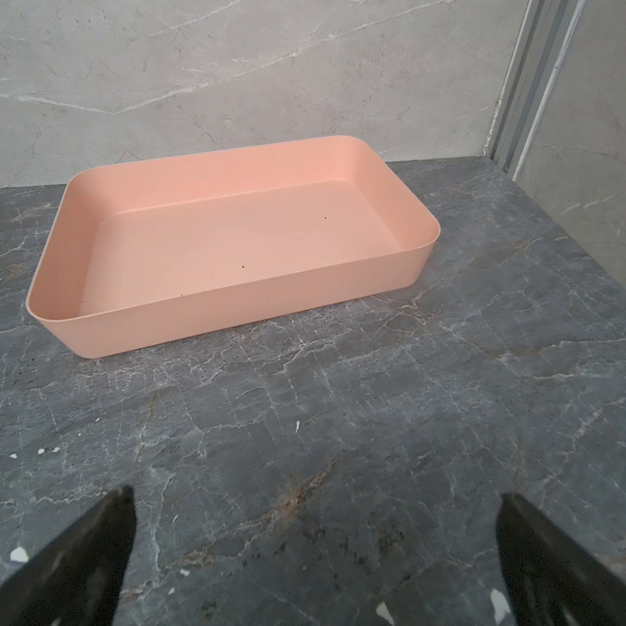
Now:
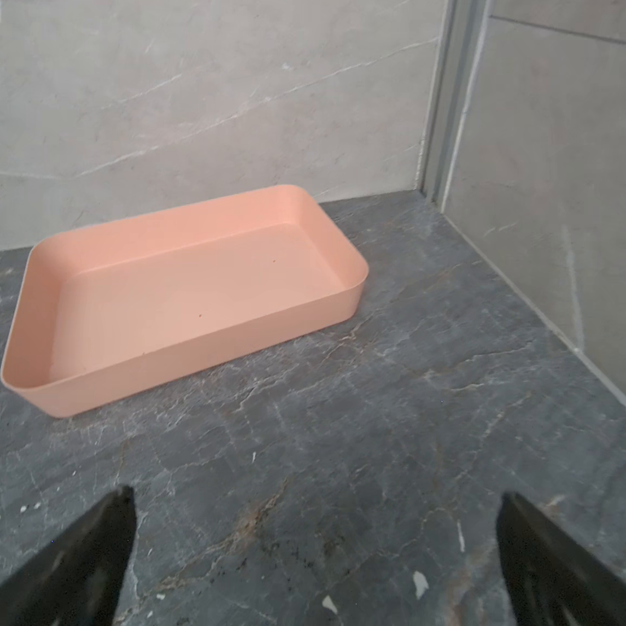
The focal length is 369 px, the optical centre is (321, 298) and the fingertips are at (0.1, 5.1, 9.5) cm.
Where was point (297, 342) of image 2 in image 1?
[349, 305]
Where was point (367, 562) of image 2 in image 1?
[432, 569]
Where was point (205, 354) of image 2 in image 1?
[246, 308]
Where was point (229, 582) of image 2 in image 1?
[265, 568]
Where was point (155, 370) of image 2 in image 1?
[190, 318]
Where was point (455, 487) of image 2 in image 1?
[541, 492]
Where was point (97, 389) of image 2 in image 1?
[127, 331]
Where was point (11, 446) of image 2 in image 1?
[34, 382]
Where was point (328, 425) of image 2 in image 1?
[384, 400]
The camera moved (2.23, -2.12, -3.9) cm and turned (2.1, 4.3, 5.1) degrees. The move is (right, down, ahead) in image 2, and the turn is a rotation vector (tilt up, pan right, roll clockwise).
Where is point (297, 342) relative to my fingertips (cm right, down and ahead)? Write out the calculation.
Match in image 1: (349, 305)
Lens distortion: small
With the camera's turn undone = (349, 305) rotated by (-2.1, -4.3, -5.1) degrees = (322, 317)
Parallax in x = 322 - 297 = 25 px
Pixels from centre = 322 - 321 = 1 px
Depth = (focal length * move right - pixels from centre * move ahead) / parallax = (369 * 2.23 - 1 * (-3.9)) / 25 = (822.87 - (-3.9)) / 25 = 826.77 / 25 = 33.1 cm
Right of the camera ≈ -2.2 cm
Down from the camera ≈ 3.7 cm
Offset = (right, down, depth) - fingertips = (-2.2, 3.7, 33.1) - (0.1, 5.1, 9.5) = (-2.3, -1.4, 23.6) cm
Would the fingertips close on that exact spot? no
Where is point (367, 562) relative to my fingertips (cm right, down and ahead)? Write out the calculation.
Match in image 1: (432, 569)
Lens distortion: small
With the camera's turn undone = (432, 569) rotated by (-2.1, -4.3, -5.1) degrees = (429, 574)
Parallax in x = 429 - 367 = 62 px
Pixels from centre = 429 - 321 = 108 px
Depth = (focal length * move right - pixels from centre * move ahead) / parallax = (369 * 2.23 - 108 * (-3.9)) / 62 = (822.87 - (-421.2)) / 62 = 1244.07 / 62 = 20.1 cm
Right of the camera ≈ 2.6 cm
Down from the camera ≈ 13.5 cm
Offset = (right, down, depth) - fingertips = (2.6, 13.5, 20.1) - (0.1, 5.1, 9.5) = (2.5, 8.4, 10.6) cm
Would the fingertips close on that exact spot? no
